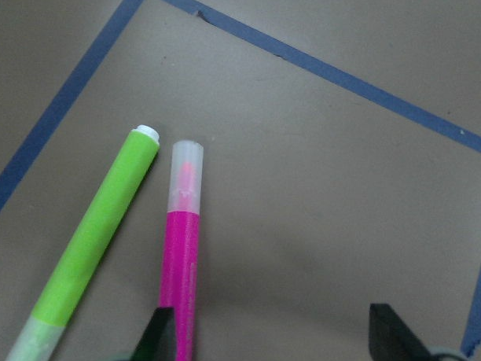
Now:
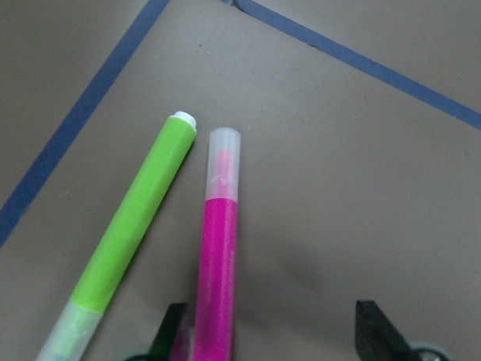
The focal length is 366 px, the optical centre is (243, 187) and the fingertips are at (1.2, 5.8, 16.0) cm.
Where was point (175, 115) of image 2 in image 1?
[137, 129]
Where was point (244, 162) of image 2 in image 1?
[209, 173]
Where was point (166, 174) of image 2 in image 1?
[128, 187]
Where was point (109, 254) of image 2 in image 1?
[70, 271]
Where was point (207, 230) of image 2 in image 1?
[168, 242]
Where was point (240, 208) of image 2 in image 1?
[203, 218]
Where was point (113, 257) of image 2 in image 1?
[74, 273]
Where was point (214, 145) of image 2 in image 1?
[177, 158]
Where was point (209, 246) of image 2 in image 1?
[170, 258]
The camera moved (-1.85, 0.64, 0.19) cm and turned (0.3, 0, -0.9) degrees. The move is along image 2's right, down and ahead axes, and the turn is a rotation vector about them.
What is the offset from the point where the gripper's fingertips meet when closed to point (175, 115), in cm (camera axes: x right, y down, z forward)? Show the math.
In image 1: (137, 129)
Lens distortion: small
Corrected for the turn = (137, 129) rotated by (-0.3, 0, 0.9) degrees = (138, 129)
Shift in x = 138 − 175 = -37 px
Pixels from centre = 138 − 243 = -105 px
Depth = (focal length × move right − pixels from centre × move ahead) ÷ shift = (366 × (-1.85) − (-105) × 0.19) ÷ (-37) = (-677.1 − (-19.95)) ÷ (-37) = -657.15 ÷ (-37) = 17.8 cm
Right of the camera = (x − centre x) × depth ÷ focal length = (175 − 243) × 17.8 ÷ 366 = -3.3 cm
Down from the camera = (y − centre y) × depth ÷ focal length = (115 − 187) × 17.8 ÷ 366 = -3.5 cm
From the fingertips = (right, down, depth) − fingertips = (-3.3, -3.5, 17.8) − (1.2, 5.8, 16.0) = (-4.5, -9.3, 1.8) cm
If I closed now, would that point be between the fingertips? no
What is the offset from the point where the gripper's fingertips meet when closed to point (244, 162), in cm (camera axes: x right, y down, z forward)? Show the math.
In image 1: (209, 173)
Lens distortion: small
Corrected for the turn = (209, 173) rotated by (-0.3, 0, 0.9) degrees = (209, 174)
Shift in x = 209 − 244 = -35 px
Pixels from centre = 209 − 243 = -34 px
Depth = (focal length × move right − pixels from centre × move ahead) ÷ shift = (366 × (-1.85) − (-34) × 0.19) ÷ (-35) = (-677.1 − (-6.46)) ÷ (-35) = -670.64 ÷ (-35) = 19.2 cm
Right of the camera = (x − centre x) × depth ÷ focal length = (244 − 243) × 19.2 ÷ 366 = 0.1 cm
Down from the camera = (y − centre y) × depth ÷ focal length = (162 − 187) × 19.2 ÷ 366 = -1.3 cm
From the fingertips = (right, down, depth) − fingertips = (0.1, -1.3, 19.2) − (1.2, 5.8, 16.0) = (-1.1, -7.1, 3.2) cm
If I closed now, would that point be between the fingertips? no
